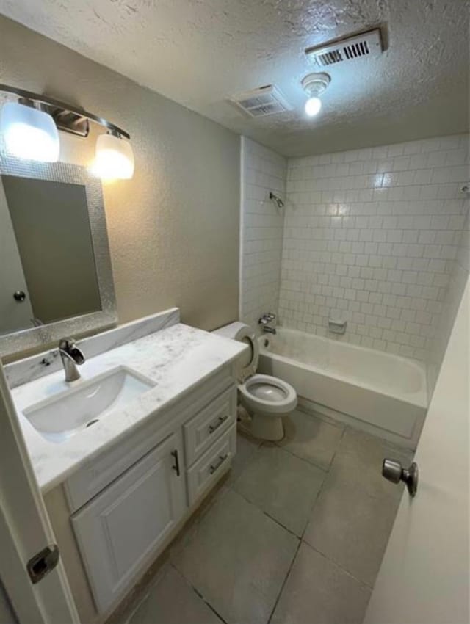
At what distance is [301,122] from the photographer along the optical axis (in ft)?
5.51

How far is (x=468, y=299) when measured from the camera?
0.53 meters

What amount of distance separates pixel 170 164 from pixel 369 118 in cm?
125

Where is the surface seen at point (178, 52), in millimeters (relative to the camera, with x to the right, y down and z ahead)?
(-221, -1020, 1031)

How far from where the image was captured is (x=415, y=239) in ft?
7.05

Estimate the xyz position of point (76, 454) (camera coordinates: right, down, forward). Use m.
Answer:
(-0.44, 0.40, 0.73)

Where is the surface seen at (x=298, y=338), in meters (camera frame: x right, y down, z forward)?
(0.69, 0.29, 2.87)

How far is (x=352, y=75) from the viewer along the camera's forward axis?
46.0 inches

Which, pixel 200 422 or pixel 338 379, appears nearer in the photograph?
pixel 200 422

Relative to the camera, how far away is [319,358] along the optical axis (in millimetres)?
2785

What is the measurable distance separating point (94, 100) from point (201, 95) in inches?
20.9

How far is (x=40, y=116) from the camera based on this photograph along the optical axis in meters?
0.90

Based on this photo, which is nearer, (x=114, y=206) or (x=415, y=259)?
(x=114, y=206)

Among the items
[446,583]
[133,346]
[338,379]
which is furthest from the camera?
[338,379]

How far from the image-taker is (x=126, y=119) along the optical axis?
1.24 m

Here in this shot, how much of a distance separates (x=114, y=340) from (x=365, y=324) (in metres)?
2.21

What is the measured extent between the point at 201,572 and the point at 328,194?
280 cm

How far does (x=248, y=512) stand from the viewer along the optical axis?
144cm

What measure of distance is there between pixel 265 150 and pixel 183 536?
2685 millimetres

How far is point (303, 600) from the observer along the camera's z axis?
3.65 ft

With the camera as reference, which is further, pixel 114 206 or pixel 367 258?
pixel 367 258

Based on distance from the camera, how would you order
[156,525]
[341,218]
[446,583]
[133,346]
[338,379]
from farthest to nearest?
[341,218] > [338,379] > [133,346] > [156,525] > [446,583]

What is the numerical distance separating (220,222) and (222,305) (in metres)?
0.63
